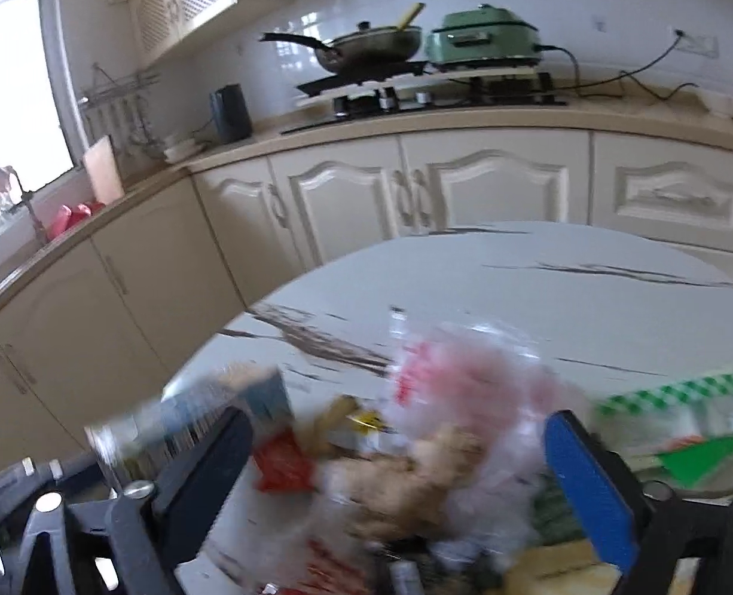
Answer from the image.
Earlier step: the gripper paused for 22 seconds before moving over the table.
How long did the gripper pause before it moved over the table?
It paused for 22 seconds.
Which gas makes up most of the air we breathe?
Nitrogen
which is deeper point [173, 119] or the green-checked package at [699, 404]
Point [173, 119]
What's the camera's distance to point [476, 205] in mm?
788 mm
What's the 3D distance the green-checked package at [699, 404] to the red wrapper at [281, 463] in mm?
242 mm
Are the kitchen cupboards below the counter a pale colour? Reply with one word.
Yes
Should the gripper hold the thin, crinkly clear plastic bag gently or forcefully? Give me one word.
Gently
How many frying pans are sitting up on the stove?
One pan
